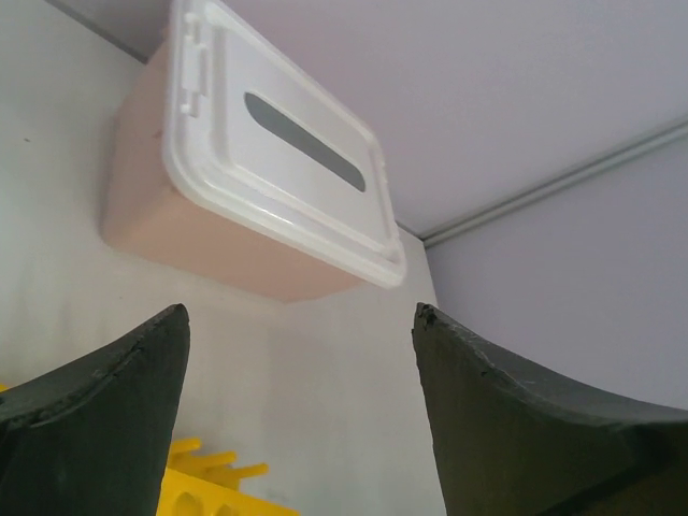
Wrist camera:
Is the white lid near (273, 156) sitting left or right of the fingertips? left
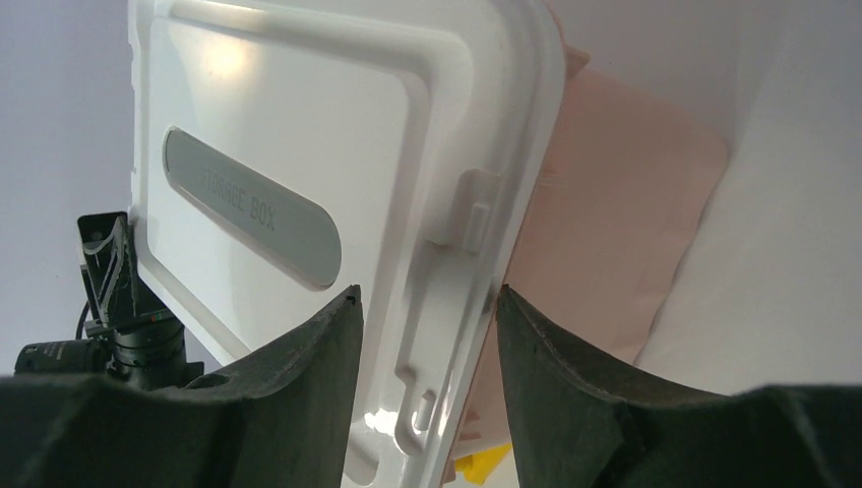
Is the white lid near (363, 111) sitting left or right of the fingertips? left
